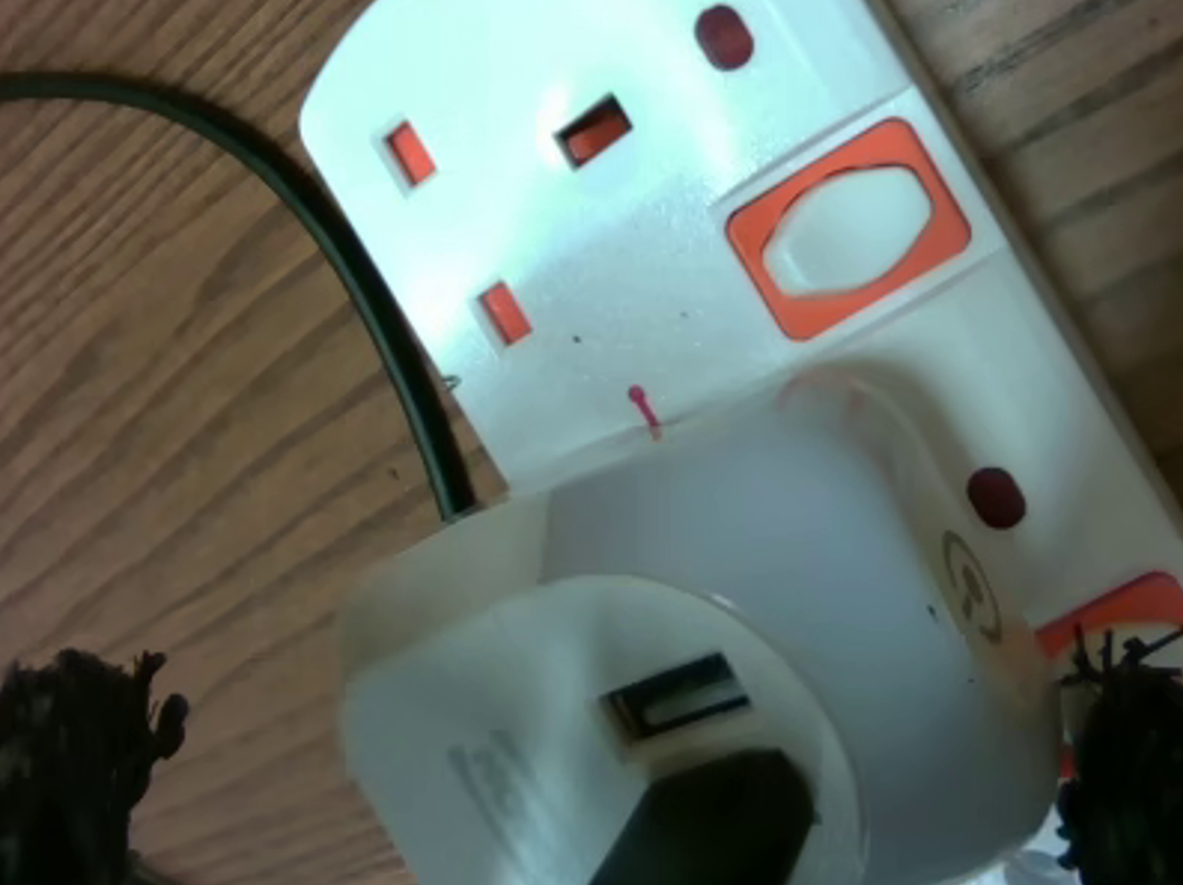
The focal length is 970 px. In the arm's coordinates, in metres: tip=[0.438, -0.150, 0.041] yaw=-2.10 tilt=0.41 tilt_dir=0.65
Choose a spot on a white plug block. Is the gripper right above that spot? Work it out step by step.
White plug block: pixel (663, 630)
Going straight down, the gripper lands at: (620, 711)
Offset right in the picture ≈ 0.008 m
Offset up in the picture ≈ 0.018 m
Picture right, in the arm's axes = (cos(yaw), sin(yaw)) = (cos(-2.10), sin(-2.10)) = (-0.505, -0.863)
Picture up, in the arm's axes = (-sin(yaw), cos(yaw)) = (0.863, -0.505)
Move = offset right × picture right + offset up × picture up = 0.008 × (-0.505, -0.863) + 0.018 × (0.863, -0.505) = (0.011, -0.016) m
Goal = tip + move = (0.438, -0.150) + (0.011, -0.016) = (0.449, -0.166) m
Distance to move = √(0.011² + (-0.016)²) = 0.019 m
Lined up (within 0.02 m)? 0.019 < 0.02, so yes
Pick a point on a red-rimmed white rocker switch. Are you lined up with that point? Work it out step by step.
Red-rimmed white rocker switch: pixel (850, 227)
Going straight down, the gripper lands at: (620, 711)
Offset right in the picture ≈ 0.015 m
Offset up in the picture ≈ 0.045 m
Picture right, in the arm's axes = (cos(yaw), sin(yaw)) = (cos(-2.10), sin(-2.10)) = (-0.505, -0.863)
Picture up, in the arm's axes = (-sin(yaw), cos(yaw)) = (0.863, -0.505)
Move = offset right × picture right + offset up × picture up = 0.015 × (-0.505, -0.863) + 0.045 × (0.863, -0.505) = (0.031, -0.036) m
Goal = tip + move = (0.438, -0.150) + (0.031, -0.036) = (0.469, -0.186) m
Distance to move = √(0.031² + (-0.036)²) = 0.048 m
Lined up (within 0.02 m)? 0.048 ≥ 0.02, so no
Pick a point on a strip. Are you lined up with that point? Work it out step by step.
Strip: pixel (570, 4)
Going straight down, the gripper lands at: (620, 711)
Offset right in the picture ≈ -0.015 m
Offset up in the picture ≈ 0.068 m
Picture right, in the arm's axes = (cos(yaw), sin(yaw)) = (cos(-2.10), sin(-2.10)) = (-0.505, -0.863)
Picture up, in the arm's axes = (-sin(yaw), cos(yaw)) = (0.863, -0.505)
Move = offset right × picture right + offset up × picture up = -0.015 × (-0.505, -0.863) + 0.068 × (0.863, -0.505) = (0.066, -0.021) m
Goal = tip + move = (0.438, -0.150) + (0.066, -0.021) = (0.504, -0.171) m
Distance to move = √(0.066² + (-0.021)²) = 0.069 m
Lined up (within 0.02 m)? 0.069 ≥ 0.02, so no
